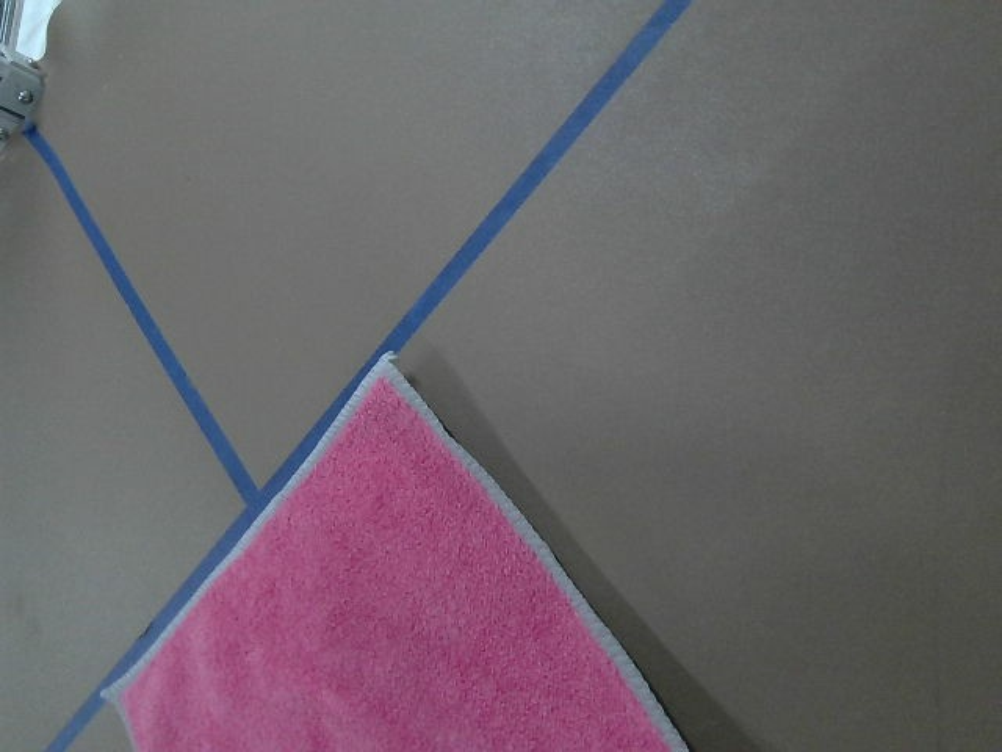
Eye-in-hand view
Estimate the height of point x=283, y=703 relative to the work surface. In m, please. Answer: 0.000 metres
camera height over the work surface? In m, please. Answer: 0.256 metres
